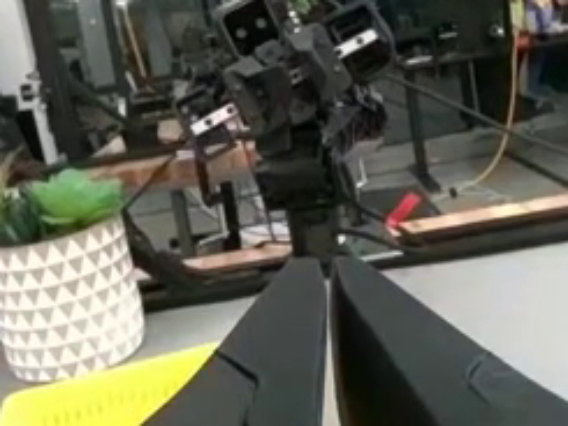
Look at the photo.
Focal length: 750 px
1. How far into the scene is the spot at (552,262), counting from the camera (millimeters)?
The depth is 712 mm.
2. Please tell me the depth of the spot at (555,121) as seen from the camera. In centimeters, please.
Around 450.8 cm.
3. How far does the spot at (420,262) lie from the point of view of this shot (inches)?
Close to 30.3 in.
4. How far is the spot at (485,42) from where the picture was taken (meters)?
The camera is 4.382 m from the spot at (485,42).
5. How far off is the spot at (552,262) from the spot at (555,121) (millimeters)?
Just about 4075 mm.
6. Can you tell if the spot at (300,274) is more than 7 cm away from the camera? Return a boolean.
true
